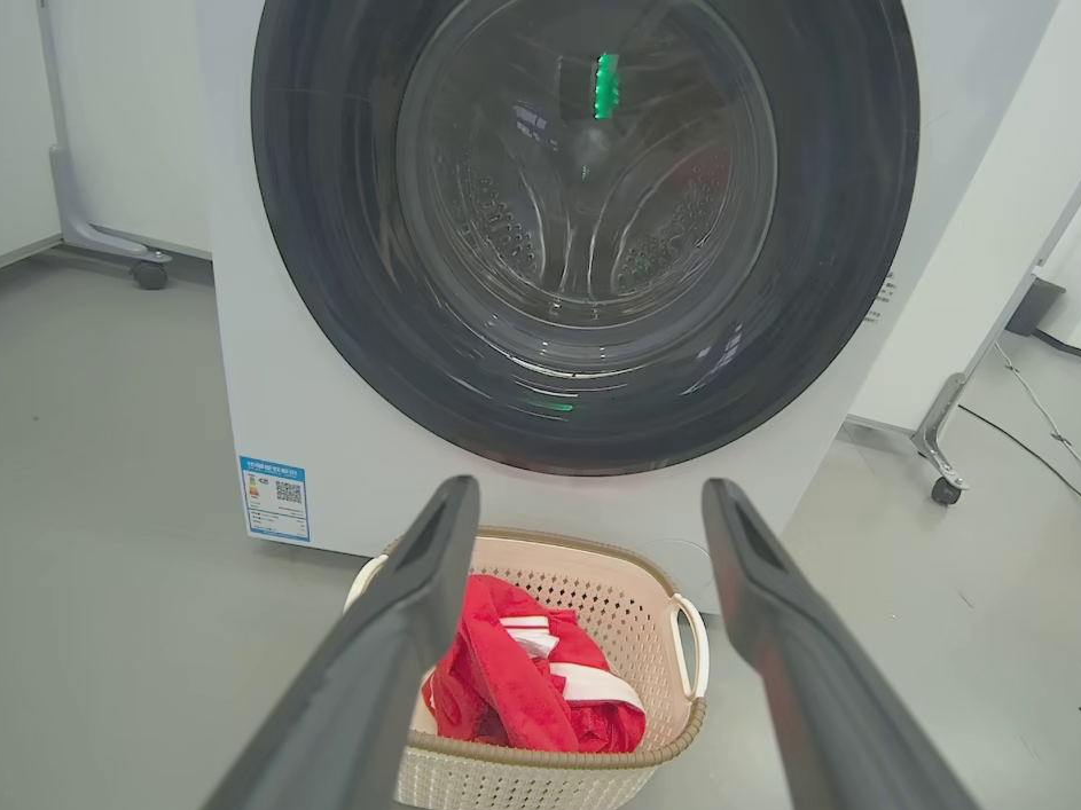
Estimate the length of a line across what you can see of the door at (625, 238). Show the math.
Actual size ~ 47.7 cm
Endpoints: (274, 238), (899, 238)
Size in pixels = 899 - 274 = 625 px
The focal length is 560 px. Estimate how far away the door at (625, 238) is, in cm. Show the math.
Distance = focal length * actual size / size in pixels = 560 * 47.7 / 625 = 42.7 cm
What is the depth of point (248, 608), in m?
0.58
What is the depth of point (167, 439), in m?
0.76
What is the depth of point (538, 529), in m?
0.62
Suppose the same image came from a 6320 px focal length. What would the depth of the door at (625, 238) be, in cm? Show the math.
Distance = focal length * actual size / size in pixels = 6320 * 47.7 / 625 = 482.3 cm
